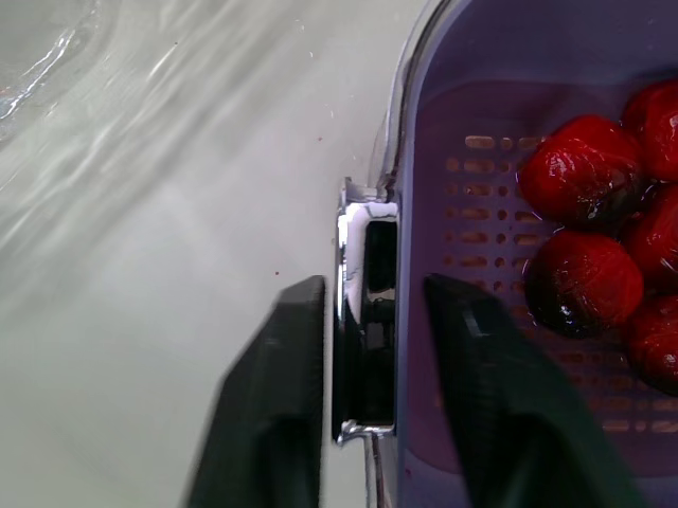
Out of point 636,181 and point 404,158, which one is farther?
point 636,181

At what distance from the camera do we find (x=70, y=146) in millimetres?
139

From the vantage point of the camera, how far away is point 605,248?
11.5 cm

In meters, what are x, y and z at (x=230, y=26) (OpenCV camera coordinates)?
(-0.037, -0.076, 0.139)

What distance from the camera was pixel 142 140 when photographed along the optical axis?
140 mm

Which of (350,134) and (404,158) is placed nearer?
(404,158)

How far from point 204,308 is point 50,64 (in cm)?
9.6

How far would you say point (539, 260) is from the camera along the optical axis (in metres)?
0.12

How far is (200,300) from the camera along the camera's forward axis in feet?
0.47

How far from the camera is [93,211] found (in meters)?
0.14

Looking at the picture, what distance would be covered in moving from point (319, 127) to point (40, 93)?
3.69 inches

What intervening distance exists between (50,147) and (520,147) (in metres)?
0.15

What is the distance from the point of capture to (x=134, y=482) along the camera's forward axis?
144 mm

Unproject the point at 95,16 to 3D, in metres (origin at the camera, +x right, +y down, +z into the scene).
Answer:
(-0.082, -0.079, 0.137)

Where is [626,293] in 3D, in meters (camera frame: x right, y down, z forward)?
(0.079, 0.011, 0.114)

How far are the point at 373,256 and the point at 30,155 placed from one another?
13.2 centimetres

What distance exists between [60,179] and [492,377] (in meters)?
0.15

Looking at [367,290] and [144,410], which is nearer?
[367,290]

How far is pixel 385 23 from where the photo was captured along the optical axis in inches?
5.48

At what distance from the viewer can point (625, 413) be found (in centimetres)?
13.4

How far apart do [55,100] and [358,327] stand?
134 millimetres
